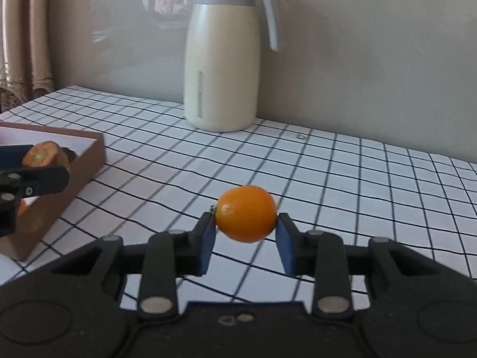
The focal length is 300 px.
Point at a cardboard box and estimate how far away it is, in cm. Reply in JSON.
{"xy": [32, 224], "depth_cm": 24.3}
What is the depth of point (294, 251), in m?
0.10
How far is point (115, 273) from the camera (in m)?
0.07
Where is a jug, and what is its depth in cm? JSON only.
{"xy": [223, 42], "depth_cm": 46.1}
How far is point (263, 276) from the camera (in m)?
0.26
